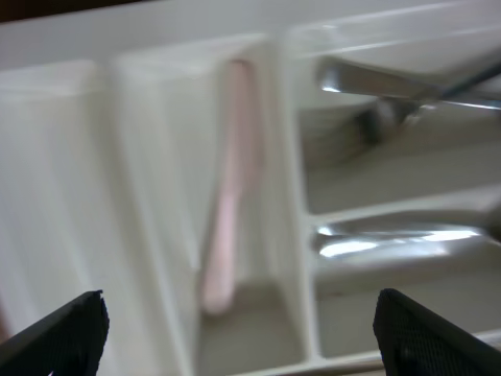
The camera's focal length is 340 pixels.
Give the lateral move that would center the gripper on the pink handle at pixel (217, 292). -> Left 1.8 centimeters.
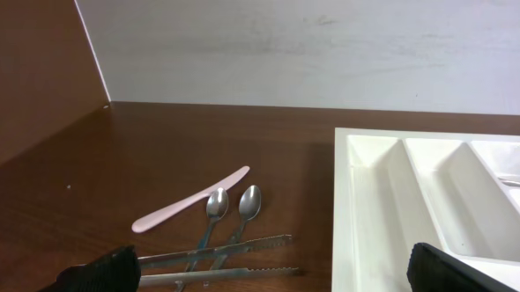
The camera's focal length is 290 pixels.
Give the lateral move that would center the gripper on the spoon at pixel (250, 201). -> Left 3.1 centimeters.
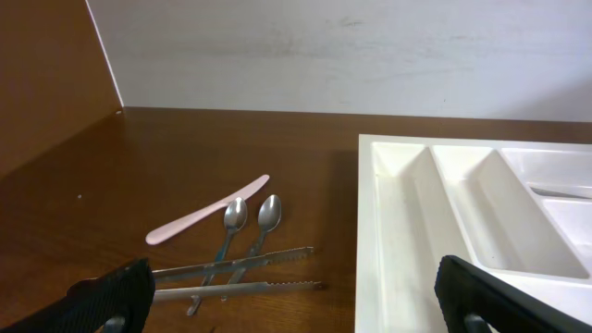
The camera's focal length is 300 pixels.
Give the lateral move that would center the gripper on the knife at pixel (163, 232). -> Left 15.5 centimeters.
